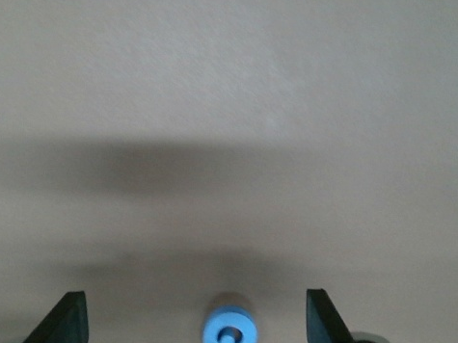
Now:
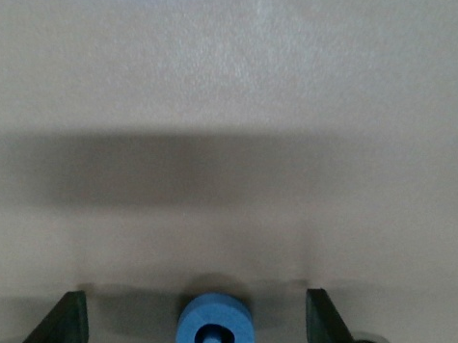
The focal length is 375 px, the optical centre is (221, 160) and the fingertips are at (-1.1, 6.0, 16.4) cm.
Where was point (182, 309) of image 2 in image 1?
[207, 315]
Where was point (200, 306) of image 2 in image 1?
[219, 314]
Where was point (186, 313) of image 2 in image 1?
[211, 319]
